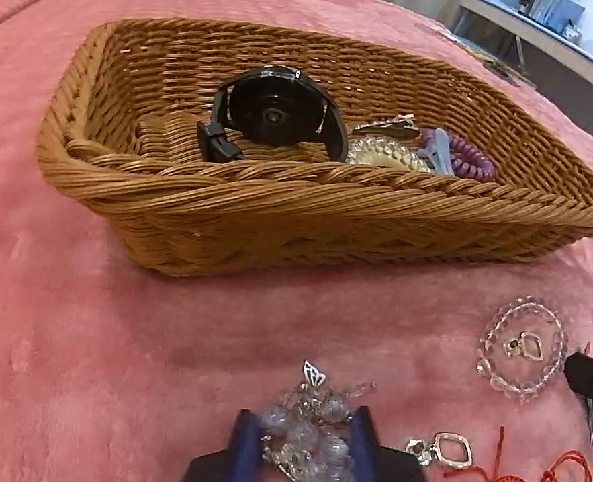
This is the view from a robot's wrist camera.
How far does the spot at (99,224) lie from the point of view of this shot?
The depth of the spot at (99,224) is 163 mm.

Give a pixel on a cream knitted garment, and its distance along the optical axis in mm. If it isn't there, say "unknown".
unknown

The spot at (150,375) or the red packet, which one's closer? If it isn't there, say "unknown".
unknown

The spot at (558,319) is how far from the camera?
The distance from the camera to the spot at (558,319) comes out to 192 mm.

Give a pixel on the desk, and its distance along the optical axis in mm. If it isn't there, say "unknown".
(575,51), 1204 mm

